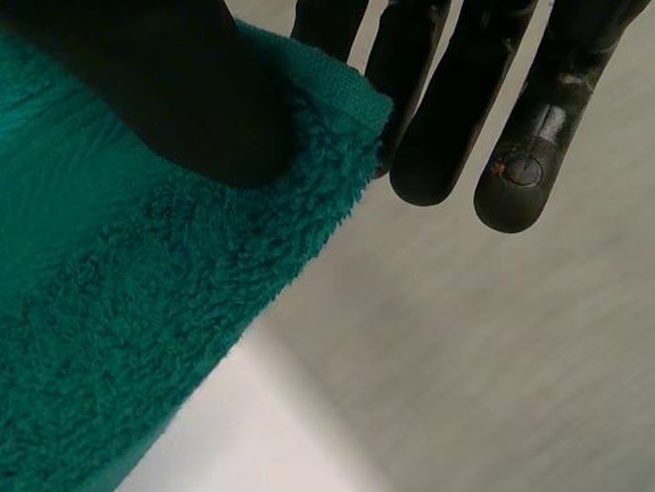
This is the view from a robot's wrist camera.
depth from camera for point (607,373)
about 558 mm
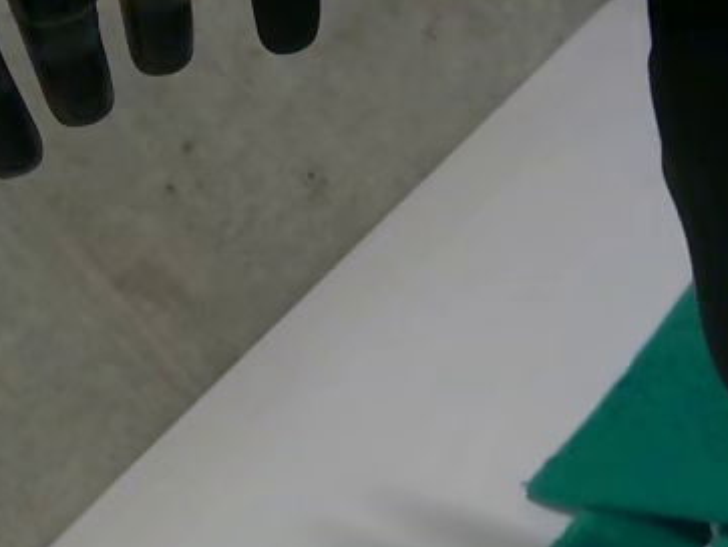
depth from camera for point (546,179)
about 624 mm
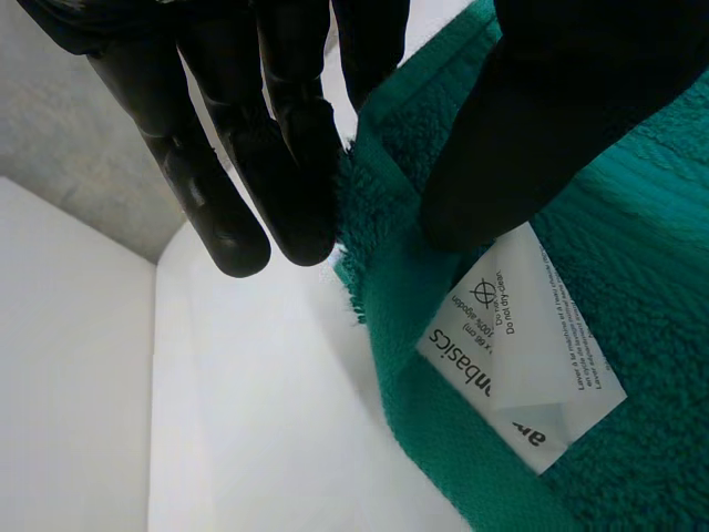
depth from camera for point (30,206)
about 501 mm
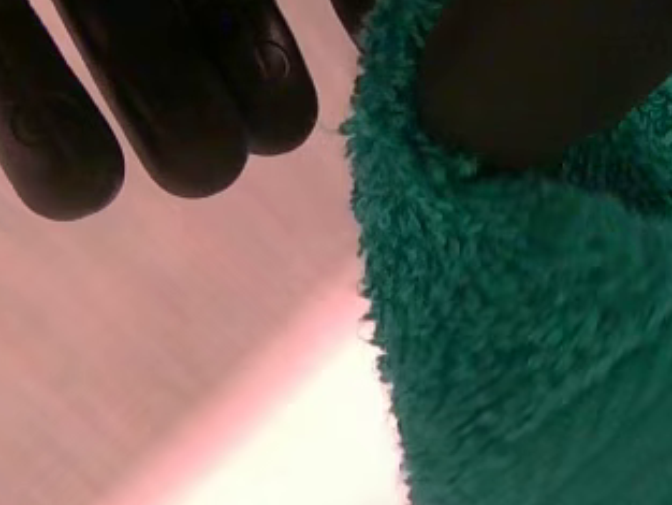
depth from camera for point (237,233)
about 647 mm
